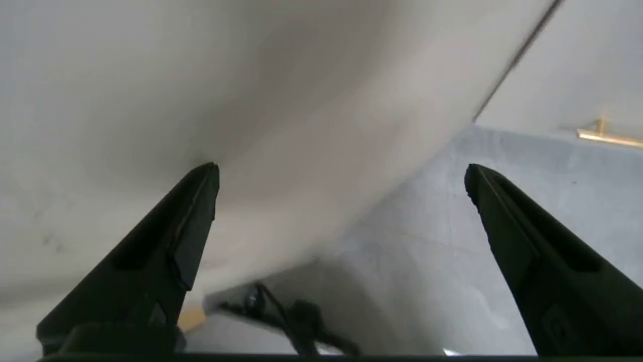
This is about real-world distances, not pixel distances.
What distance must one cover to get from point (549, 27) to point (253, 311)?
0.542m

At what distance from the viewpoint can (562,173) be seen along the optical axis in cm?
67.6

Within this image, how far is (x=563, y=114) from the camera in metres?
0.497

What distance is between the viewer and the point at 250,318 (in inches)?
20.66

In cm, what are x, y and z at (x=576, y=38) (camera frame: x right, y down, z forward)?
(26.0, -14.3, 33.4)

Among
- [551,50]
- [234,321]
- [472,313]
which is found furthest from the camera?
[472,313]

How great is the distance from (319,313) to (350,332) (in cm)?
7.7

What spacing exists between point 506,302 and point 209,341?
0.570 m

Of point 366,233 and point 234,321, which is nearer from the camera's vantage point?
point 234,321

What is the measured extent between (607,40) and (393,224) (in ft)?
1.602

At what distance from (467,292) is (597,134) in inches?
14.59

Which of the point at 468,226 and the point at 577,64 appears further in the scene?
the point at 468,226

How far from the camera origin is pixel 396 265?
72.3 centimetres

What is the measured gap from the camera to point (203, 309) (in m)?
0.542

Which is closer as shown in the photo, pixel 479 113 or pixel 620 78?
pixel 620 78

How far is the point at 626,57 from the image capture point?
34.5 cm

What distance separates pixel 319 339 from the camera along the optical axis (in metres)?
0.508

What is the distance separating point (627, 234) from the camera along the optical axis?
0.637m

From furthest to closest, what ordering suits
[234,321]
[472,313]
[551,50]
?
[472,313]
[234,321]
[551,50]

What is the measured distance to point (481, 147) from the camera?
0.715 m

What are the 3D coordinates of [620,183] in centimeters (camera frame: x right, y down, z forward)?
(59.5, 0.7, 65.2)

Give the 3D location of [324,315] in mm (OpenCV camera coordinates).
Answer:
(9, 302, 740)
